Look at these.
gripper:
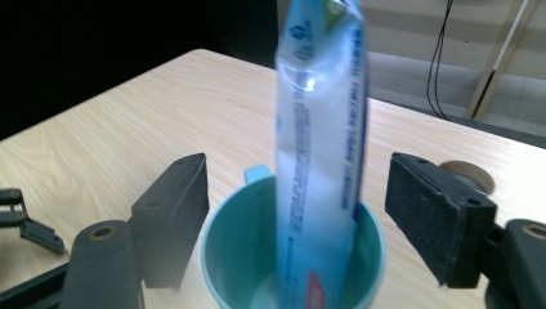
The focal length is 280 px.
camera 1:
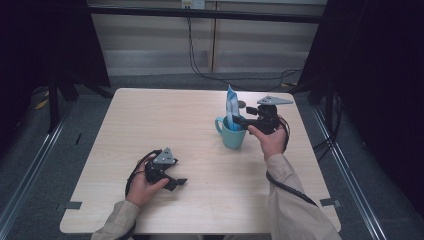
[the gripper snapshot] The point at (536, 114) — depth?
about 1150 millimeters
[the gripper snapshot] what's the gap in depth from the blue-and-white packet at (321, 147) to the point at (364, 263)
about 41 millimeters
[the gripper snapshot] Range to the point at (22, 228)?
about 252 millimeters
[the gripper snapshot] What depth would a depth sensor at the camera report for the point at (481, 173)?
about 277 millimeters
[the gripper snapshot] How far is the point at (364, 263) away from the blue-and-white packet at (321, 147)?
about 80 millimeters
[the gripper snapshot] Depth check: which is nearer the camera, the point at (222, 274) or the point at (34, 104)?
the point at (222, 274)
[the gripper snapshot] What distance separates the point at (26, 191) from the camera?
about 340 millimeters
